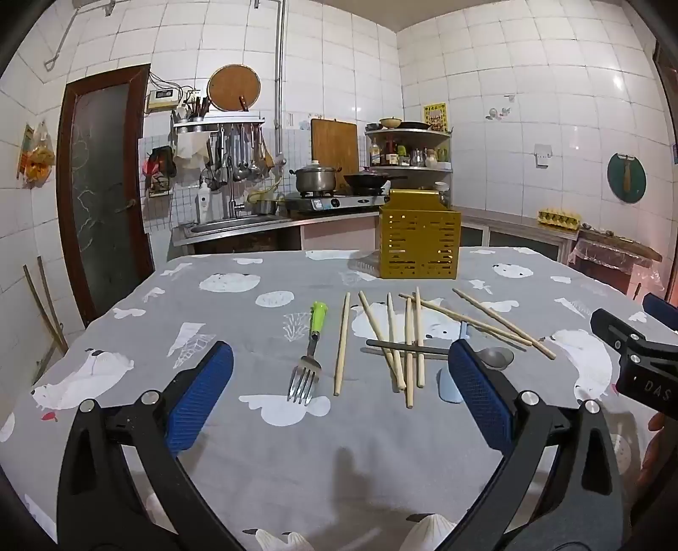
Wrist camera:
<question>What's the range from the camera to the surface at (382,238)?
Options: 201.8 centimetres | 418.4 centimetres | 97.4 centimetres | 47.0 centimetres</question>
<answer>47.0 centimetres</answer>
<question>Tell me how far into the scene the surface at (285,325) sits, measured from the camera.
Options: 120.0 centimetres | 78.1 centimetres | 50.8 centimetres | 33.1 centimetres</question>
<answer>33.1 centimetres</answer>
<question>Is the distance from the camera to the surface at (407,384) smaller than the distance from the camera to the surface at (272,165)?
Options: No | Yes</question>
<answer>Yes</answer>
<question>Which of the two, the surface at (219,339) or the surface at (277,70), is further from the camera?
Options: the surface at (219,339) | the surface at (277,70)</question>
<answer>the surface at (277,70)</answer>
